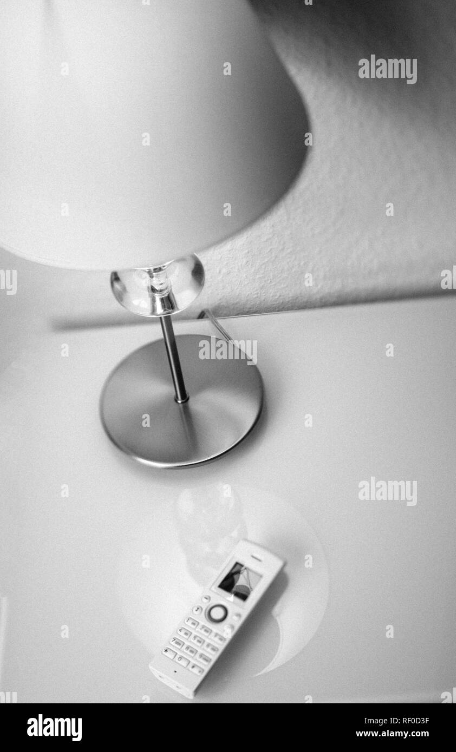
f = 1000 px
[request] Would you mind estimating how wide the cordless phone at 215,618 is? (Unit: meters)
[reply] 0.040 meters
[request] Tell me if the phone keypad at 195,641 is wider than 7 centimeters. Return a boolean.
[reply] False
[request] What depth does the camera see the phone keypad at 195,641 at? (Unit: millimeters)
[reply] 782 millimeters
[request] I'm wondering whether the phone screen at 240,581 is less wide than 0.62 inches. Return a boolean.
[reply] False
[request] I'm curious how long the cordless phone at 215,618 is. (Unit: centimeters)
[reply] 13.3 centimeters
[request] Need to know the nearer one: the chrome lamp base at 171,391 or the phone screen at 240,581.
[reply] The phone screen
